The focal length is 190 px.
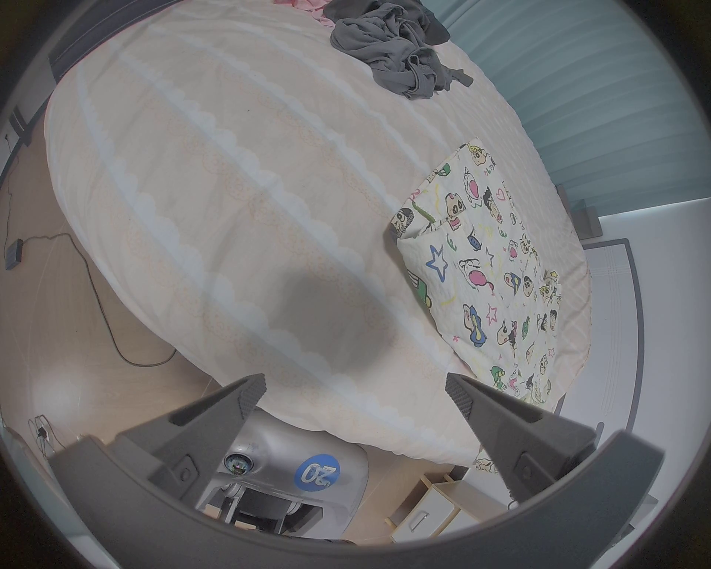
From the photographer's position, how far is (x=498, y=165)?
30.9 cm

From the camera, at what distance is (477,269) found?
0.648 ft

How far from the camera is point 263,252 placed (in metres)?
0.121

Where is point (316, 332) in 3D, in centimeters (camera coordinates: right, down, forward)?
(-2.8, 3.4, 13.4)

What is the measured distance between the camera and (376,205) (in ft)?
0.540

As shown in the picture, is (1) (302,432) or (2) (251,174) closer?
(2) (251,174)

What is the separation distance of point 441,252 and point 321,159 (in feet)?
0.406

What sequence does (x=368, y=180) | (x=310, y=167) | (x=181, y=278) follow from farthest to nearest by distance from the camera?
1. (x=368, y=180)
2. (x=310, y=167)
3. (x=181, y=278)

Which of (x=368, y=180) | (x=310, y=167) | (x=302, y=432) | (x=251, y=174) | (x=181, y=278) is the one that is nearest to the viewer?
(x=181, y=278)

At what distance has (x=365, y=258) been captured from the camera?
154 millimetres

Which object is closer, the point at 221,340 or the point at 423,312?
the point at 221,340

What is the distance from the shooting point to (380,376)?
0.154 m

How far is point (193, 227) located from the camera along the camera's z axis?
0.101 metres

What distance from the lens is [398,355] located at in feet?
0.529

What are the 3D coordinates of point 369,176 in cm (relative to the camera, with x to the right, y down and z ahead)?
(1.3, -10.0, 16.4)

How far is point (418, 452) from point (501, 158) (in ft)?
1.920

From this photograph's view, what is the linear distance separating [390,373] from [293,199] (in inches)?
6.41

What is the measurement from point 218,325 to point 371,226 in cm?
13.8

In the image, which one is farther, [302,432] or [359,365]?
[302,432]

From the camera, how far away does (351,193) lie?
155mm

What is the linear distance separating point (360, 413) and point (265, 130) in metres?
0.253

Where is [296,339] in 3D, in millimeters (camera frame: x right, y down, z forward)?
(-41, 38, 128)

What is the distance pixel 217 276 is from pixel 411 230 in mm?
166
